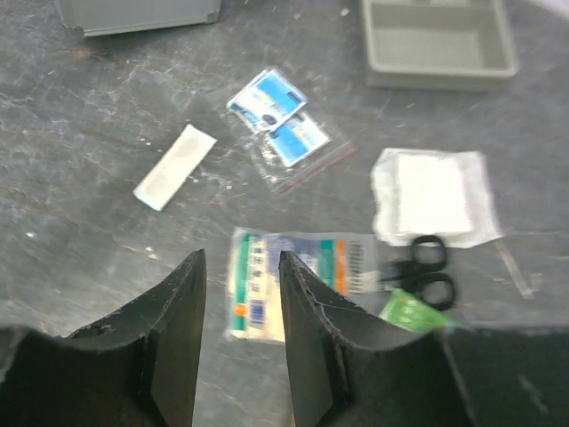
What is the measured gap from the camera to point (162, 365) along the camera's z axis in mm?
68

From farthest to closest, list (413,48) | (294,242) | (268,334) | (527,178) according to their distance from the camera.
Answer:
(413,48) → (527,178) → (294,242) → (268,334)

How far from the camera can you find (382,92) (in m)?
0.407

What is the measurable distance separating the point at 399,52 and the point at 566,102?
179 millimetres

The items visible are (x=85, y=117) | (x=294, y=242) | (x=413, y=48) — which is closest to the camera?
(x=294, y=242)

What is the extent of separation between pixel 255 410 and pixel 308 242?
0.455ft

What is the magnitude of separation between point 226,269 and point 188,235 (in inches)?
1.78

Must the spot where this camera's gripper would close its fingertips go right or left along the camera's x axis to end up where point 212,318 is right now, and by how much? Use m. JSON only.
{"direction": "left", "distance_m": 0.042}

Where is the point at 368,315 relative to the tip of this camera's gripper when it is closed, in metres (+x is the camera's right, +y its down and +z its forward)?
(0.035, 0.005, -0.061)

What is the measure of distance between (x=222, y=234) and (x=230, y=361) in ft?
0.345

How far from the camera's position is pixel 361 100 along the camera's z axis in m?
0.401

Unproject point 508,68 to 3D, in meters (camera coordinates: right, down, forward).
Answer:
(0.215, -0.140, 0.392)

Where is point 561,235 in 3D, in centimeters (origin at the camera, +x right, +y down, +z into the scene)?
(24.9, 2.0, 37.2)

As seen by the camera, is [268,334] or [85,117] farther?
[85,117]

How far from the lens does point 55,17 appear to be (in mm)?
397

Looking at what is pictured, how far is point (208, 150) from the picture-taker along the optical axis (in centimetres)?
36.1

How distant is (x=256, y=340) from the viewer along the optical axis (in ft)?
1.007

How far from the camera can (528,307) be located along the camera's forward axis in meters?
0.345

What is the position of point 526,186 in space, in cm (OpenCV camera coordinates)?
(22.8, -2.6, 38.7)

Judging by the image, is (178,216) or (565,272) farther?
(565,272)

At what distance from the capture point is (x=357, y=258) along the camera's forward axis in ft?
1.076

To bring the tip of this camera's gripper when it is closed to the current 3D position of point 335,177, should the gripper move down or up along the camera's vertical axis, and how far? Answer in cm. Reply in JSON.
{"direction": "up", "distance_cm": 5.1}

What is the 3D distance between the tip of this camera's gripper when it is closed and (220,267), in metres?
0.182

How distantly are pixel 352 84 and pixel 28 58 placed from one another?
0.339 metres

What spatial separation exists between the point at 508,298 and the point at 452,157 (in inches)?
5.27

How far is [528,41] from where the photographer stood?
17.87 inches

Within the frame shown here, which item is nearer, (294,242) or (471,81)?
(294,242)
